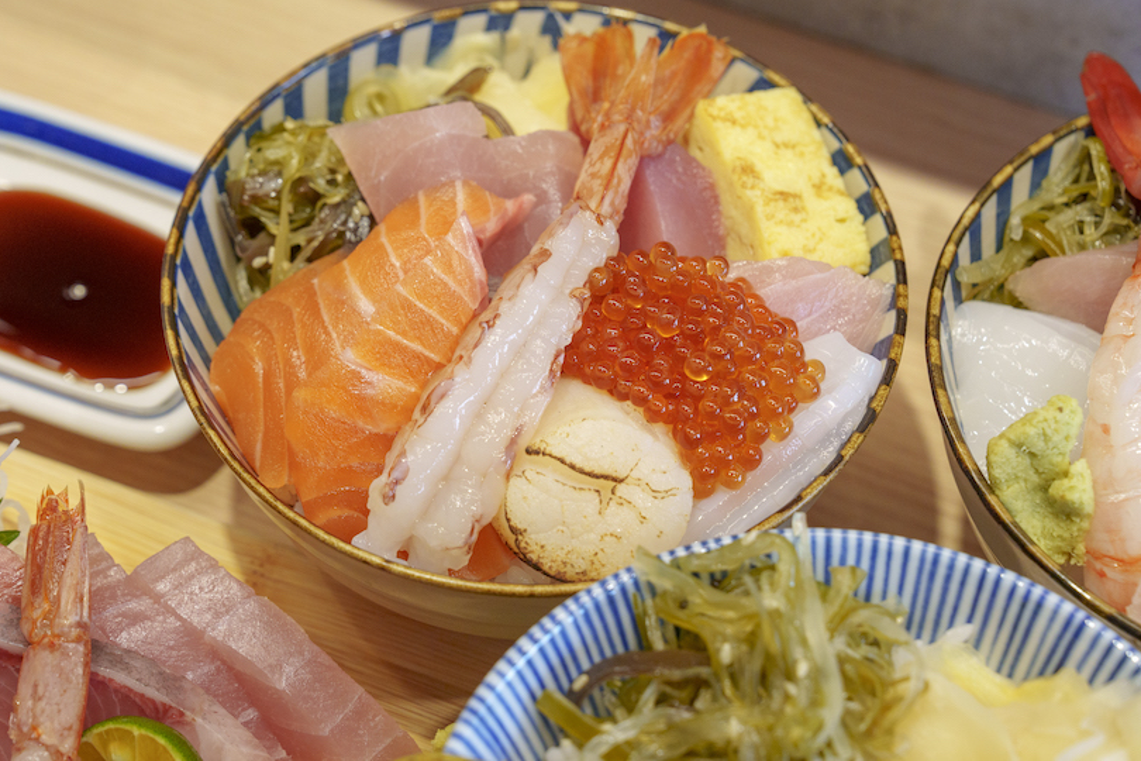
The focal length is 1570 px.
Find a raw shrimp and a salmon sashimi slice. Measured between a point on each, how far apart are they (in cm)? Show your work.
Raw shrimp: pixel (531, 303), depth ~ 30.5 cm
Salmon sashimi slice: pixel (357, 347), depth ~ 31.0 cm
Difference across the image ~ 3.6 cm
Depth difference = 31.0 - 30.5 = 0.5 cm
Total distance = sqrt(difference across the image**2 + depth difference**2) = sqrt(3.6**2 + 0.5**2) = 3.6 cm
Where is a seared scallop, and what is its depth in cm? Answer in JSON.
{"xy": [593, 488], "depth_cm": 28.7}
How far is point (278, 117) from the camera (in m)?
0.356
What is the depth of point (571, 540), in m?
0.287
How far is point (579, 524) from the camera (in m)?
0.286
